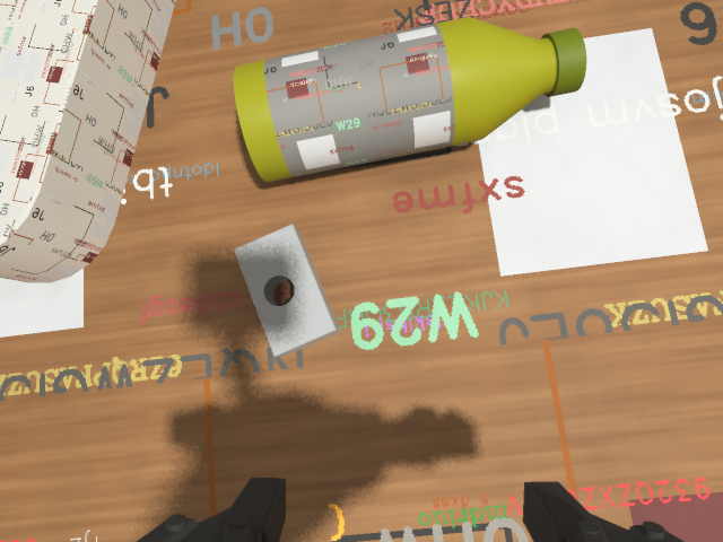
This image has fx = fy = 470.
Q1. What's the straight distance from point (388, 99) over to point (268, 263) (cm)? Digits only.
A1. 10.0

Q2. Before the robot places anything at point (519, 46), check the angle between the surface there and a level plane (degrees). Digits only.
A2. 27

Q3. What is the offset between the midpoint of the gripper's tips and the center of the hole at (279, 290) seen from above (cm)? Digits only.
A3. 9.7

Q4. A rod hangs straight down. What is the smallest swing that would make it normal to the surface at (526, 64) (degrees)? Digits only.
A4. 35

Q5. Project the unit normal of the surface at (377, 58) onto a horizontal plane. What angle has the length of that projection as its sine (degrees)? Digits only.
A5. 8

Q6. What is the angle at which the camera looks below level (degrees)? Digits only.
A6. 79

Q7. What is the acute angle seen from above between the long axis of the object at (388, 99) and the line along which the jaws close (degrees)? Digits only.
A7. 10

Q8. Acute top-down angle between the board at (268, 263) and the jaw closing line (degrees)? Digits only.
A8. 66

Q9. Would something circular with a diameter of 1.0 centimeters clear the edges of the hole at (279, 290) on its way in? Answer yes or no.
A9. yes

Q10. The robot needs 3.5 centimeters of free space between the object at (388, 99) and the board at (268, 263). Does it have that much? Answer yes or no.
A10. no

